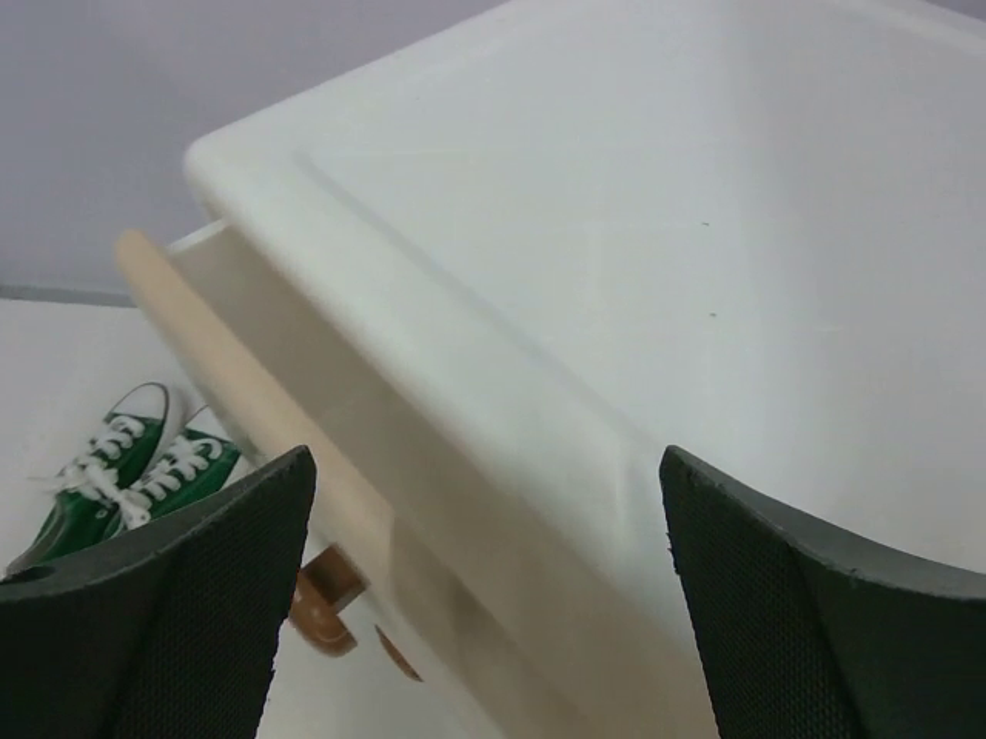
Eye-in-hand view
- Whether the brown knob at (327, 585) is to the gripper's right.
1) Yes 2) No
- 2
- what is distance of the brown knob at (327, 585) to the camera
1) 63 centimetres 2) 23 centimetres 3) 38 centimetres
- 2
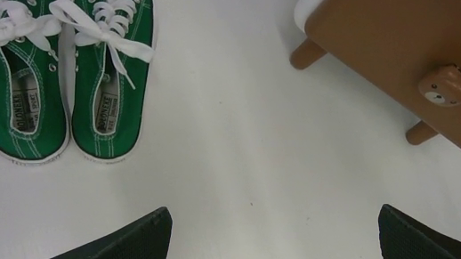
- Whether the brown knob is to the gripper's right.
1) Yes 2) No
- 1
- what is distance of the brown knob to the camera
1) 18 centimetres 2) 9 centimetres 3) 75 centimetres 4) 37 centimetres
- 4
